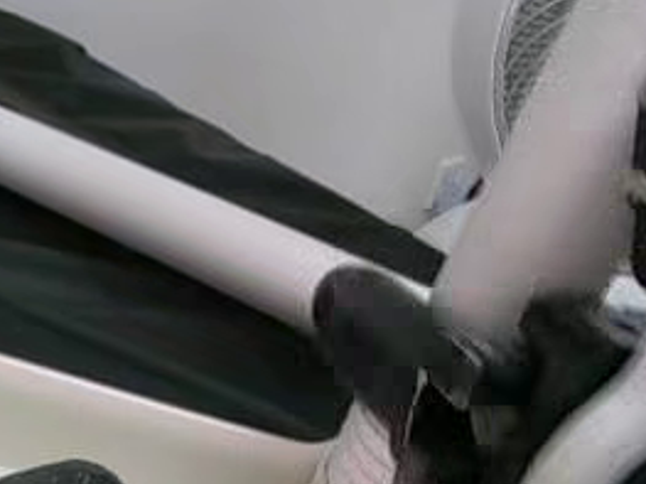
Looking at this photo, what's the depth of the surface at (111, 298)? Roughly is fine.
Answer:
37 cm.
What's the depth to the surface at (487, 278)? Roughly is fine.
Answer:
23 cm.
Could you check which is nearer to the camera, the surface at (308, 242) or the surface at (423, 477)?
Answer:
The surface at (423, 477).
